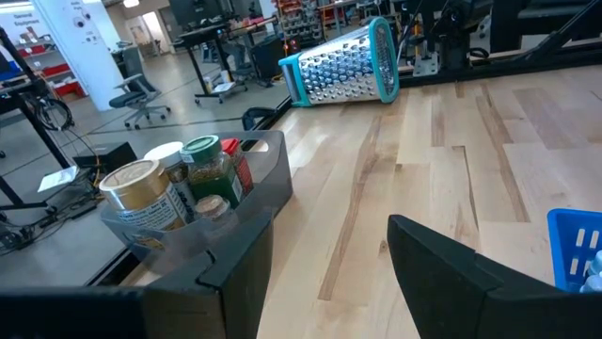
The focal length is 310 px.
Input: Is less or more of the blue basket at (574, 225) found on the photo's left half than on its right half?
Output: less
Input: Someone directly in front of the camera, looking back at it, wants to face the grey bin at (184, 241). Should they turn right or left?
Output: right
